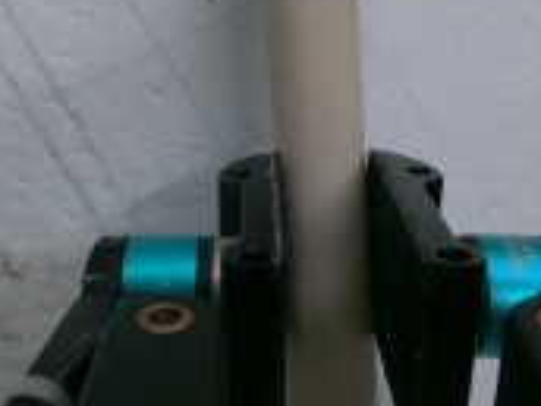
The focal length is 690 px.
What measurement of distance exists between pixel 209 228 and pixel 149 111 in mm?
23

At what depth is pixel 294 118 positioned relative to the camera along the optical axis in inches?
3.76

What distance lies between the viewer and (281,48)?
9.6 cm

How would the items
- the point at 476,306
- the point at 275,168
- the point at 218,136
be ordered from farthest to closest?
the point at 218,136
the point at 275,168
the point at 476,306

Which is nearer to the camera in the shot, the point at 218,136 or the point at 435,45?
the point at 218,136

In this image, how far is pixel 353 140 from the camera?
97 mm

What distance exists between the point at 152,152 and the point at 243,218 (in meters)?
0.040

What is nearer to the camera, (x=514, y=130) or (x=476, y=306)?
(x=476, y=306)

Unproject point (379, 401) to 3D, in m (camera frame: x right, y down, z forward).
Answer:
(0.015, 0.028, 0.098)

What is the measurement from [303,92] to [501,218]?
60mm

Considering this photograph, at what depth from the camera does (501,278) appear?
0.255 ft

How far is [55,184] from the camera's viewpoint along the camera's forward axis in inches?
4.36

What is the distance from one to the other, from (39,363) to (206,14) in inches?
3.14

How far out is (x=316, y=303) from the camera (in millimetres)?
93

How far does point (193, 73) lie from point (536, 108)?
0.242 ft

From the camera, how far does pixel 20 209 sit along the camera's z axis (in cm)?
10.8

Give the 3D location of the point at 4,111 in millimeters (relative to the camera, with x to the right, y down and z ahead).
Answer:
(-44, -15, 112)

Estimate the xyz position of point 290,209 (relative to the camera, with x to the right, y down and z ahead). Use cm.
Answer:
(0.3, 0.1, 9.6)

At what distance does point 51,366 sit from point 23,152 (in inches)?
2.06

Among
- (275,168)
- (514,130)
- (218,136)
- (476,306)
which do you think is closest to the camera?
(476,306)

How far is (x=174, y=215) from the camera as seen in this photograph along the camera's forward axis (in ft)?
0.378

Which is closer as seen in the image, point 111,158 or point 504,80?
point 111,158

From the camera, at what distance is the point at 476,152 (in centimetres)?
13.8
